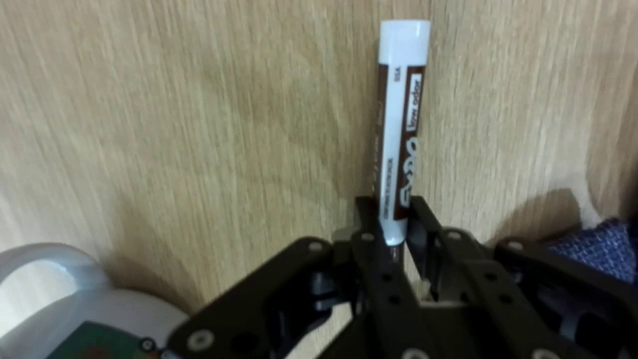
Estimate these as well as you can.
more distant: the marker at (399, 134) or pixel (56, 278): Pixel (56, 278)
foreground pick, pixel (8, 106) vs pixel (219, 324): Pixel (219, 324)
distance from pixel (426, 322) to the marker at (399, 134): 3 in
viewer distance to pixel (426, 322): 3 in
